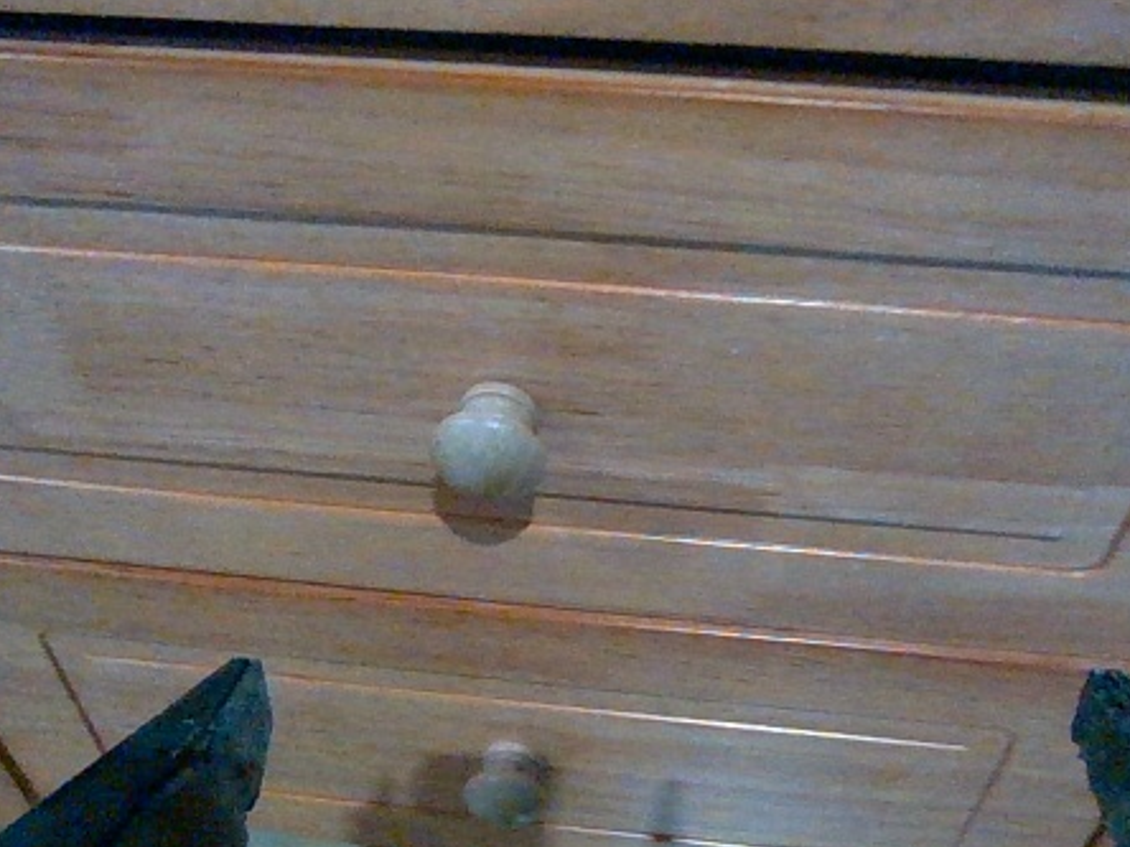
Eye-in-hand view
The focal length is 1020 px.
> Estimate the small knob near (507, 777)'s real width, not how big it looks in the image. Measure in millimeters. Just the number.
23
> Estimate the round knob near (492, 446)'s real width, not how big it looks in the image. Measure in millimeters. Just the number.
23
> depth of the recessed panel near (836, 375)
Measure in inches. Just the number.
8.3
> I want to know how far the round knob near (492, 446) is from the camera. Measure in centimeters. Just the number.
21.1
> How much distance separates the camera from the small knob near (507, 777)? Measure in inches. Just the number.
12.1
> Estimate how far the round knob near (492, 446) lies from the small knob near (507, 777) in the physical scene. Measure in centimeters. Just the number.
13.7
